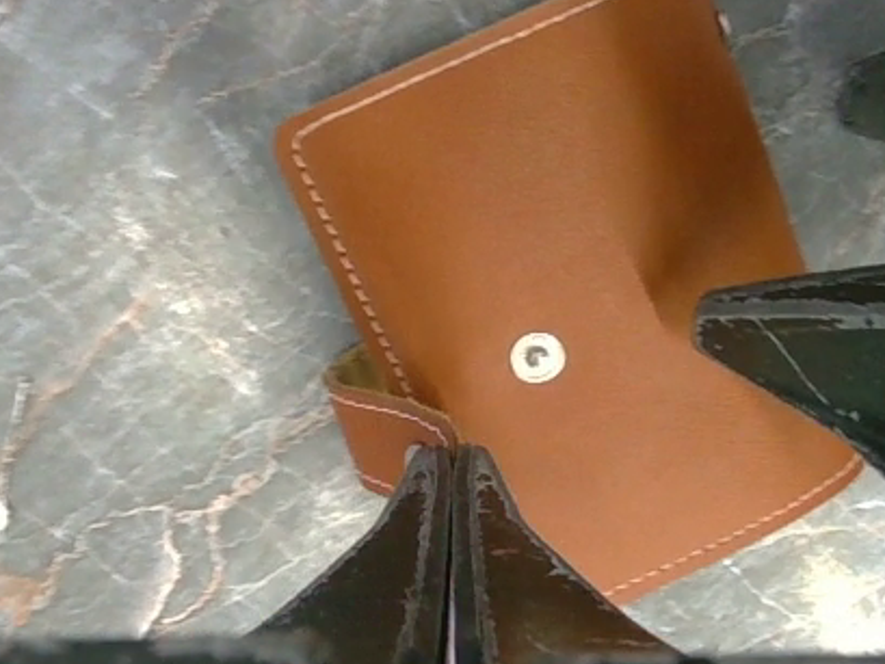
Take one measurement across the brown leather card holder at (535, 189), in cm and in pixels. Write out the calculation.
True span ≈ 10.2 cm
Edge pixels: (467, 40), (655, 584)
Span in pixels = √((655 - 467)² + (584 - 40)²) = 576 px
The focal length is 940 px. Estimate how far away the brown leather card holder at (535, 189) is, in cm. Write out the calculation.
Distance from the camera = focal length · true span / span in pixels = 940 · 10.2 / 576 = 16.6 cm
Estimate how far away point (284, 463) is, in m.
0.185
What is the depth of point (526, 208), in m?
0.154
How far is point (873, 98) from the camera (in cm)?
16.4
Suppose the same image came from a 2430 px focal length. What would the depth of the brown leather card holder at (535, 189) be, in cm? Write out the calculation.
Distance from the camera = focal length · true span / span in pixels = 2430 · 10.2 / 576 = 43.0 cm
